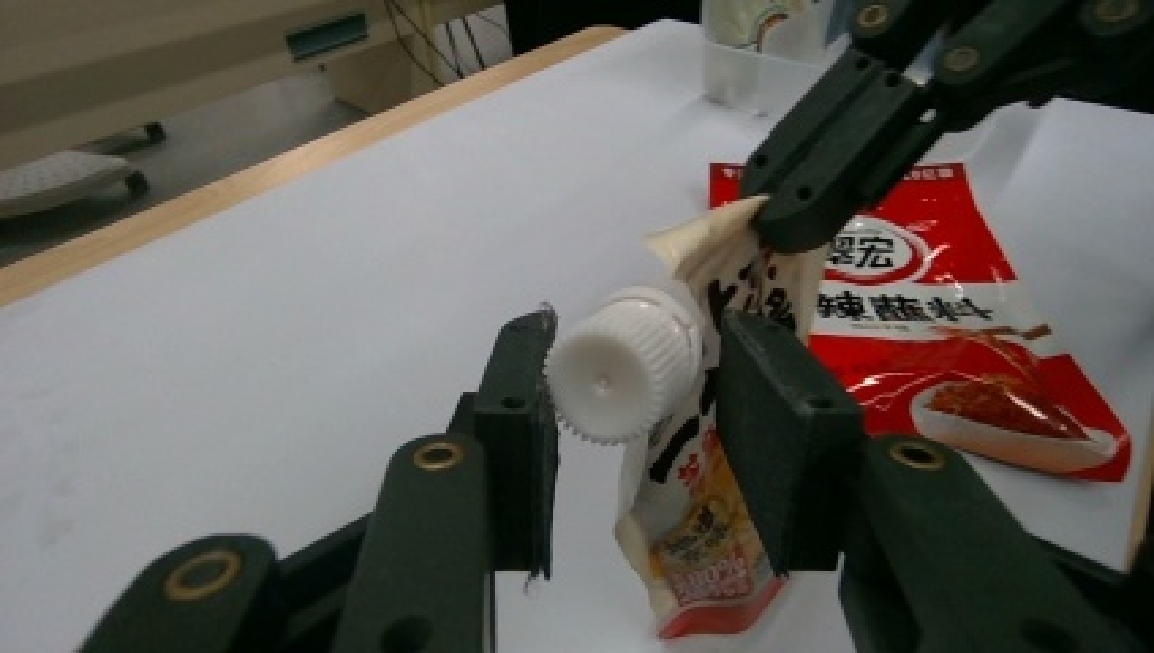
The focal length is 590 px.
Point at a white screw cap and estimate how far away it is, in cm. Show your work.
Pixel: (621, 363)
Edges: (565, 420), (696, 305)
Span in pixels = sqrt((696 - 565)^2 + (420 - 305)^2) = 174 px
True span: about 2.6 cm
Distance = focal length * true span / span in pixels = 590 * 2.6 / 174 = 8.8 cm
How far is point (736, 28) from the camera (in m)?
0.477
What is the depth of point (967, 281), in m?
0.310
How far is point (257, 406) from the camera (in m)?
0.274
